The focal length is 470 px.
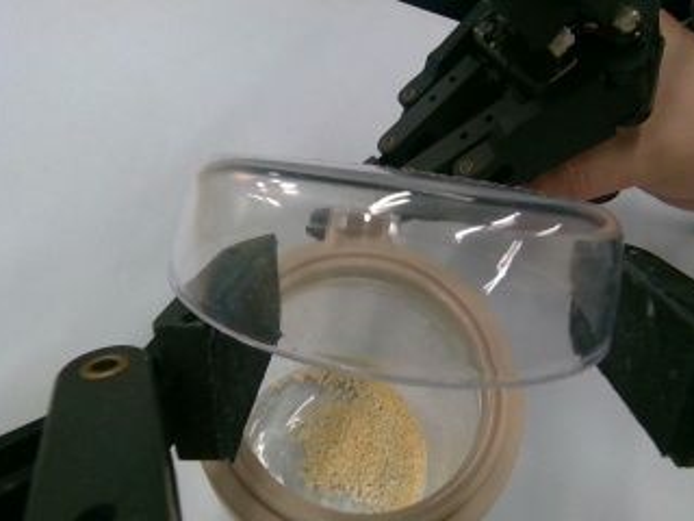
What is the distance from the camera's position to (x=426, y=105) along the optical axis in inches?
6.97

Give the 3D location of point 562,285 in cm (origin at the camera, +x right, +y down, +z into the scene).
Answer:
(3.6, 0.4, 7.5)

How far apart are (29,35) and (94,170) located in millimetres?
127

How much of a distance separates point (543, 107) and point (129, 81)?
0.832 ft

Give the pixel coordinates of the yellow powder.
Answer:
[361,439]

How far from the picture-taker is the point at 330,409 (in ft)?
0.645

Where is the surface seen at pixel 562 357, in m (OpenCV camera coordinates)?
(0.037, 0.017, 0.078)

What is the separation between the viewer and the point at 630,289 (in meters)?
0.085

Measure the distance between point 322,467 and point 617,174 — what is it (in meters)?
0.158

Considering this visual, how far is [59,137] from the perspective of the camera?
10.43 inches

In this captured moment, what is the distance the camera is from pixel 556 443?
0.200 metres

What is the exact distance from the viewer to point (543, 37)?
137mm

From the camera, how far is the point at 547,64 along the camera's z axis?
14.7 centimetres

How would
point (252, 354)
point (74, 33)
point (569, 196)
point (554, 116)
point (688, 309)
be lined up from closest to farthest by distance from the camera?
point (688, 309), point (252, 354), point (554, 116), point (569, 196), point (74, 33)

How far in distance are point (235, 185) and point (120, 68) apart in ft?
0.903

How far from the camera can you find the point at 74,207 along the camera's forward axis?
241 millimetres

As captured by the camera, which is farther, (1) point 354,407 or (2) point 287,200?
(1) point 354,407

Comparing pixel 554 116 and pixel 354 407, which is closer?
pixel 554 116

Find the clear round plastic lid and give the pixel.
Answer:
(400, 272)
